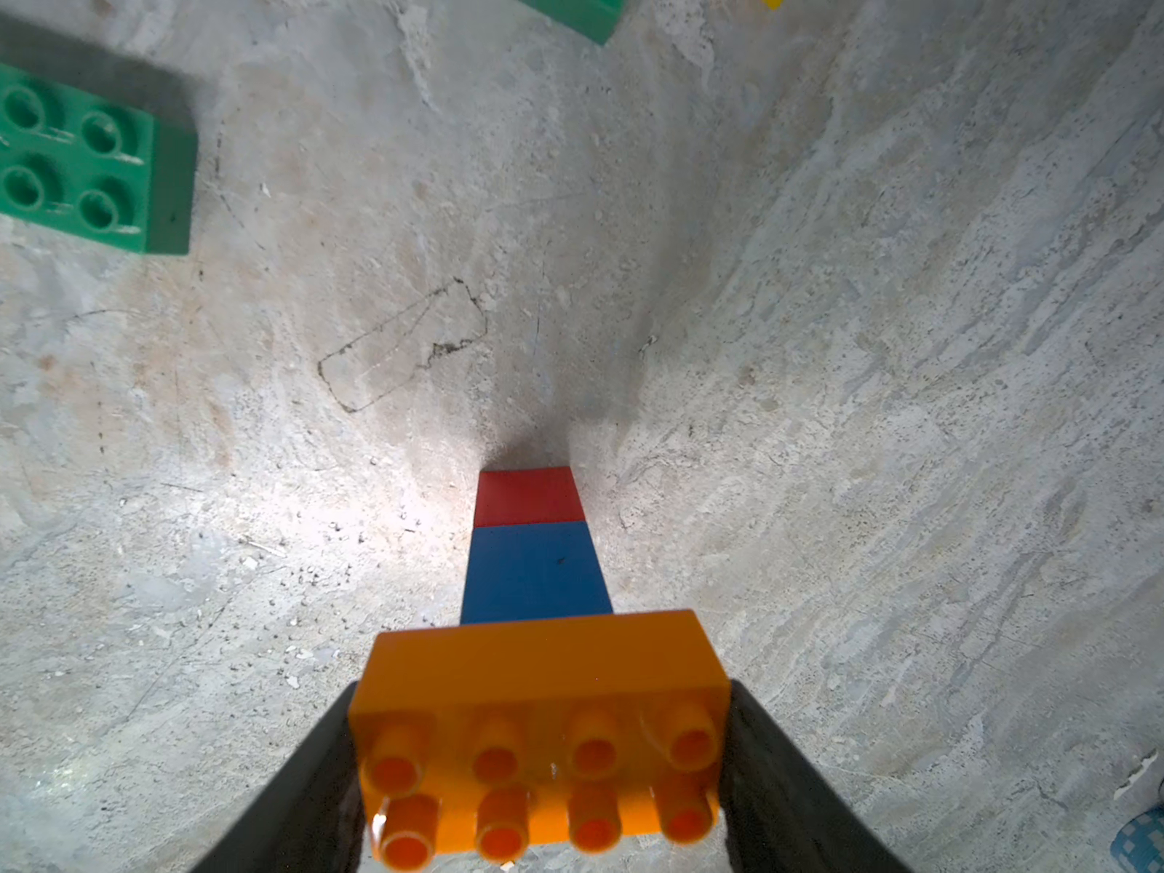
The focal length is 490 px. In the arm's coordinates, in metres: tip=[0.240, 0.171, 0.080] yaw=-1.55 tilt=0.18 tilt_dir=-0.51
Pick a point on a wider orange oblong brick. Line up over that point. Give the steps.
Wider orange oblong brick: pixel (543, 664)
Spot straight below the gripper: (539, 711)
Offset right in the picture ~ 0.000 m
Offset up in the picture ~ 0.015 m
Picture right, in the arm's axes = (cos(yaw), sin(yaw)) = (cos(-1.55), sin(-1.55)) = (0.021, -1.000)
Picture up, in the arm's axes = (-sin(yaw), cos(yaw)) = (1.000, 0.021)
Move = offset right * picture right + offset up * picture up = 0.000 * (0.021, -1.000) + 0.015 * (1.000, 0.021) = (0.015, 0.000) m
Goal = tip + move = (0.240, 0.171) + (0.015, 0.000) = (0.255, 0.171) m
Length of the move = sqrt(0.015**2 + 0.000**2) = 0.015 m
Lined up to begin with (within 0.02 m)? 0.015 < 0.02, so yes
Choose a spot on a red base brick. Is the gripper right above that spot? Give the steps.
Red base brick: pixel (529, 494)
Spot straight below the gripper: (539, 711)
Offset right in the picture ~ 0.002 m
Offset up in the picture ~ 0.013 m
Picture right, in the arm's axes = (cos(yaw), sin(yaw)) = (cos(-1.55), sin(-1.55)) = (0.021, -1.000)
Picture up, in the arm's axes = (-sin(yaw), cos(yaw)) = (1.000, 0.021)
Move = offset right * picture right + offset up * picture up = 0.002 * (0.021, -1.000) + 0.013 * (1.000, 0.021) = (0.013, -0.002) m
Goal = tip + move = (0.240, 0.171) + (0.013, -0.002) = (0.253, 0.169) m
Length of the move = sqrt(0.013**2 + (-0.002)**2) = 0.013 m
Lined up (within 0.02 m)? 0.013 < 0.02, so yes
